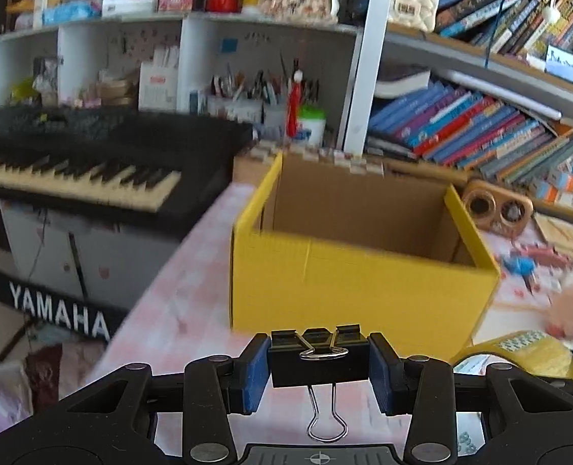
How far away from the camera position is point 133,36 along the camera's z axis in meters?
0.991

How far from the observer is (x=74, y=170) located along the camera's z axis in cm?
62.8

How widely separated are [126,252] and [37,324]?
498 mm

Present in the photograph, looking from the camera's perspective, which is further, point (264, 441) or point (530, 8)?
point (530, 8)

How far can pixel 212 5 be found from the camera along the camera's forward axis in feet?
2.313

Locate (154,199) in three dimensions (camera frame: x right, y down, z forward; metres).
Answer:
(-0.207, -0.053, 0.565)

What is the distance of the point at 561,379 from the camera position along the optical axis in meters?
0.124

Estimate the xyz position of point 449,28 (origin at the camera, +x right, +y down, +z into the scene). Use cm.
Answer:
(32.6, -43.2, 65.1)

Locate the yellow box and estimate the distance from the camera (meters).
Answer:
(361, 276), 0.312 meters

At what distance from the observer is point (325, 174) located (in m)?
0.497

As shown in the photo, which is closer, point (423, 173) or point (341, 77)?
point (423, 173)

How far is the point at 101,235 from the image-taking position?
104.9 centimetres

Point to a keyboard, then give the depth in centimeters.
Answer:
(68, 155), 66.4 centimeters

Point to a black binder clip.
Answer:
(319, 360)

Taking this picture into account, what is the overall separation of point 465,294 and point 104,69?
3.880 feet

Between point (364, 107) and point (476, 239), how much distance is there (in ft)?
1.471

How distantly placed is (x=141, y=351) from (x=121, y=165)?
0.440m

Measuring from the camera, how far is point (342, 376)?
0.123 meters

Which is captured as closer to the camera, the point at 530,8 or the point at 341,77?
the point at 530,8

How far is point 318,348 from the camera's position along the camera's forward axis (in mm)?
123
